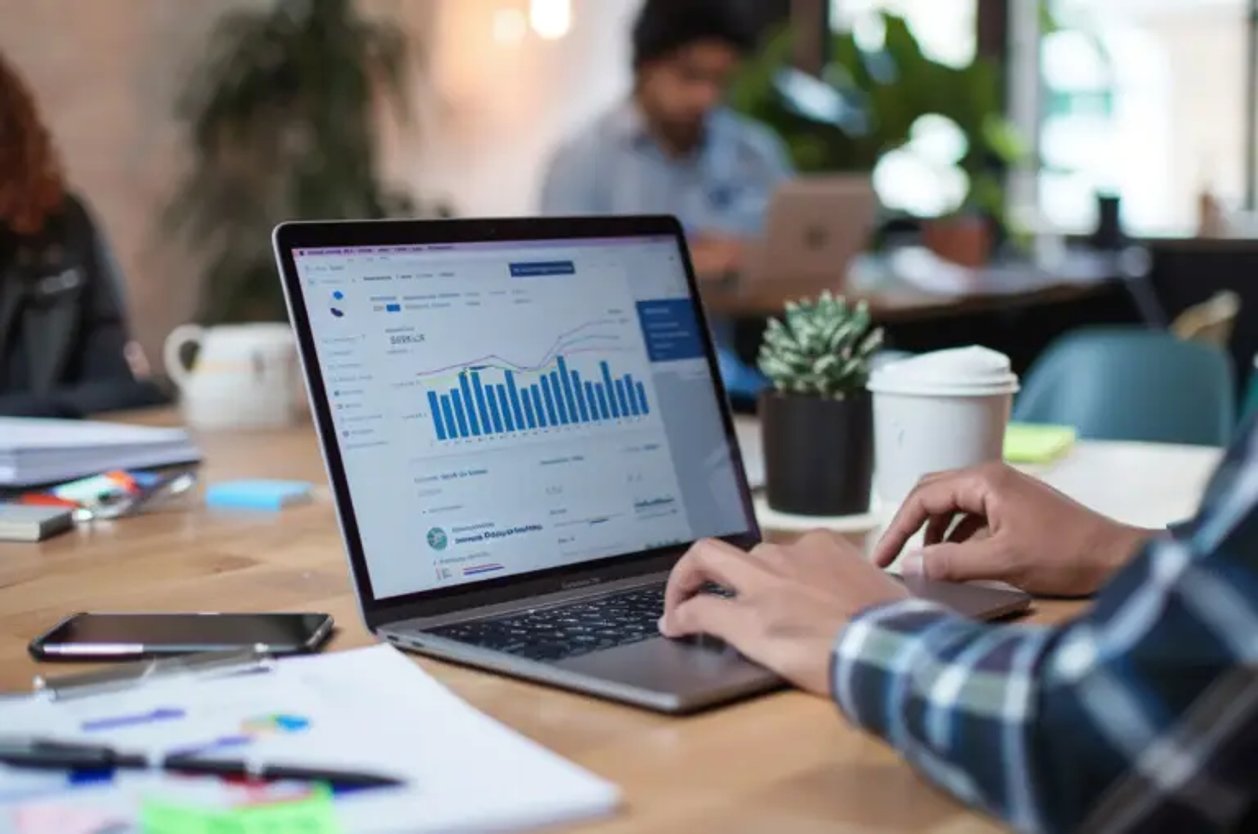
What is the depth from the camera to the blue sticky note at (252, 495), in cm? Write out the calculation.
Opposite edges: (205, 495), (312, 495)
Real size across the view ≈ 10.0 cm
Size in pixels = 312 − 205 = 107 px
Focal length ≈ 1540 px
Distance from the camera = focal length × real size / size in pixels = 1540 × 10.0 / 107 = 143.9 cm
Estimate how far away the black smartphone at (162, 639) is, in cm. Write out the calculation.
Opposite edges: (36, 638), (329, 636)
Real size across the view ≈ 17.5 cm
Size in pixels = √((329 − 36)² + (638 − 636)²) = 293 px
Distance from the camera = focal length × real size / size in pixels = 1540 × 17.5 / 293 = 92.0 cm
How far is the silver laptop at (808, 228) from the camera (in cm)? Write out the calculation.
Opposite edges: (739, 291), (868, 178)
Real size across the view ≈ 39.2 cm
Size in pixels = √((868 − 739)² + (291 − 178)²) = 171 px
Distance from the camera = focal length × real size / size in pixels = 1540 × 39.2 / 171 = 353.0 cm
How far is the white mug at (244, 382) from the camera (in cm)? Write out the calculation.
Opposite edges: (167, 373), (302, 374)
Real size across the view ≈ 16.4 cm
Size in pixels = √((302 − 167)² + (374 − 373)²) = 135 px
Distance from the camera = focal length × real size / size in pixels = 1540 × 16.4 / 135 = 187.1 cm
